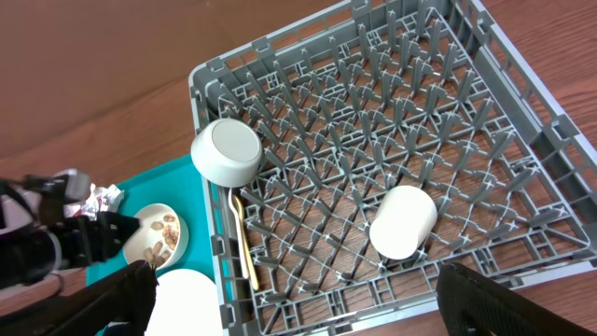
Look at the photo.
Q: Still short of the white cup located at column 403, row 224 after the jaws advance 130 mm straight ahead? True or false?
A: True
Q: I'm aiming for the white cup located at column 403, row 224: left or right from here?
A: Right
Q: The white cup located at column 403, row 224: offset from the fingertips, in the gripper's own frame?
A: Right: 122 mm / down: 134 mm / forward: 219 mm
